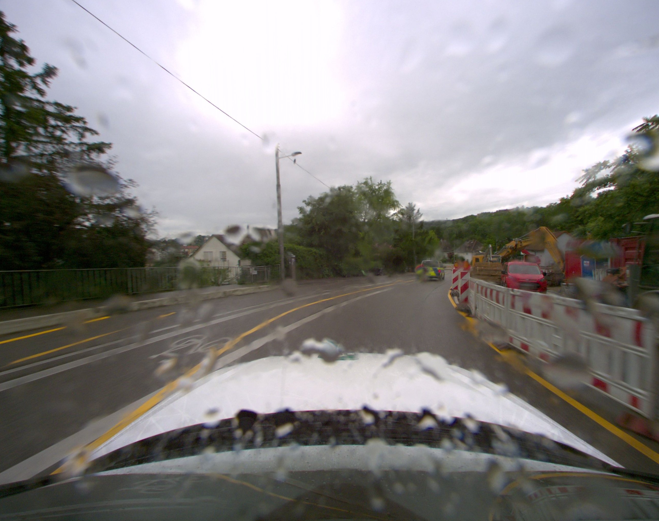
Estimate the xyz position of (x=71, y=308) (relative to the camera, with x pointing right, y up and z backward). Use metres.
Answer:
(-7.05, -1.28, -6.99)

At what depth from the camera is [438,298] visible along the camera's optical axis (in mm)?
10269

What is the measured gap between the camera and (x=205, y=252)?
1494 inches

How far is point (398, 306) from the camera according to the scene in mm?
8474

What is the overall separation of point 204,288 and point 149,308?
16.1 feet

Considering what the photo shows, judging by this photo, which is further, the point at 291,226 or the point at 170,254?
the point at 291,226

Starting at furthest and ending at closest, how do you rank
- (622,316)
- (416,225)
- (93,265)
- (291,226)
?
1. (416,225)
2. (291,226)
3. (93,265)
4. (622,316)

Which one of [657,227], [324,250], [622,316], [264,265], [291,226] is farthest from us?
[291,226]

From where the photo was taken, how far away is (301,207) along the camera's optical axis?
25.2m

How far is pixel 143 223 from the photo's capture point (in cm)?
985

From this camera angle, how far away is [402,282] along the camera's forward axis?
19.4 m

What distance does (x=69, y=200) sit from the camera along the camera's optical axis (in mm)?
7882

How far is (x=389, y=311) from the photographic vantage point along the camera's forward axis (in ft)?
24.5

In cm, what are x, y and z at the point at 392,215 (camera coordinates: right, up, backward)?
(972, 677, -3764)

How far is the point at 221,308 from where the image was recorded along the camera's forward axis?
25.1 feet

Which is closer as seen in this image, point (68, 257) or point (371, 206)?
point (68, 257)

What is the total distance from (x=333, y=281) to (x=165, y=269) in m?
10.6

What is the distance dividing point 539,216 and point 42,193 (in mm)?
88083

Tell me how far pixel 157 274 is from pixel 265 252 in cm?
642

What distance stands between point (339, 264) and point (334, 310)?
52.4 feet

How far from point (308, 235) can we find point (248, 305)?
14673 mm

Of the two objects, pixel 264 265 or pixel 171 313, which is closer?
pixel 171 313

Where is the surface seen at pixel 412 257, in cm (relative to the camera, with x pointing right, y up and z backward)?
(1730, 67, -5102)
